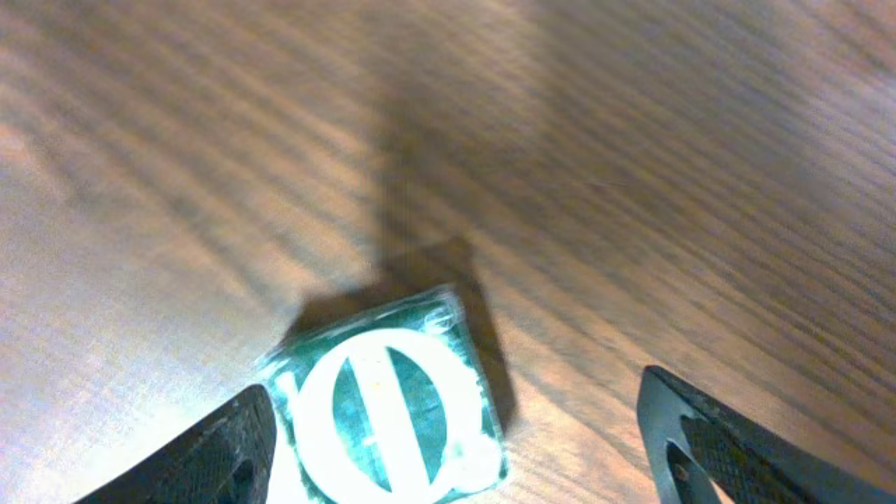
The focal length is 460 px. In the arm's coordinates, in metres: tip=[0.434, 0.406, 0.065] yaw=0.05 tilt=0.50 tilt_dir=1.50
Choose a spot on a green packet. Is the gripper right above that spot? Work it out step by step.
Green packet: pixel (378, 387)
Where the gripper would land: (435, 376)
Gap right in the picture ≈ -0.016 m
Gap up in the picture ≈ -0.002 m
Picture right, in the arm's axes = (cos(yaw), sin(yaw)) = (cos(0.05), sin(0.05)) = (0.999, 0.050)
Picture up, in the arm's axes = (-sin(yaw), cos(yaw)) = (-0.050, 0.999)
Move = gap right · picture right + gap up · picture up = -0.016 · (0.999, 0.050) + (-0.002) · (-0.050, 0.999) = (-0.016, -0.003) m
Target = tip + move = (0.434, 0.406) + (-0.016, -0.003) = (0.418, 0.403) m
Length of the move = √((-0.016)² + (-0.003)²) = 0.016 m
Lined up (within 0.02 m)? 0.016 < 0.02, so yes
